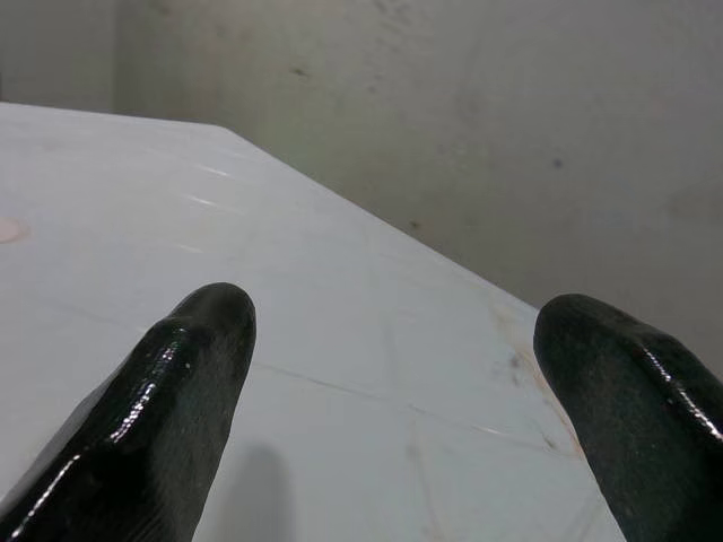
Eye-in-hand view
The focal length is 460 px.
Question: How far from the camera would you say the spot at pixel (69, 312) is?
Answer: ~264 millimeters

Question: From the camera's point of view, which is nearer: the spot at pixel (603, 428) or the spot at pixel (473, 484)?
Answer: The spot at pixel (603, 428)

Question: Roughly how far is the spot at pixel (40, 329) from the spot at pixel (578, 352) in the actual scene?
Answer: ~271 millimeters

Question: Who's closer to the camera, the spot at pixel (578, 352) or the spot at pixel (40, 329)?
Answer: The spot at pixel (578, 352)

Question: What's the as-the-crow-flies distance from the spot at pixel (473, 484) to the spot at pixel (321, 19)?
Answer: ~927 millimeters

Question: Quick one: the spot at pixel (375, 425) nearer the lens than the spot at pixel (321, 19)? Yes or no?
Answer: Yes

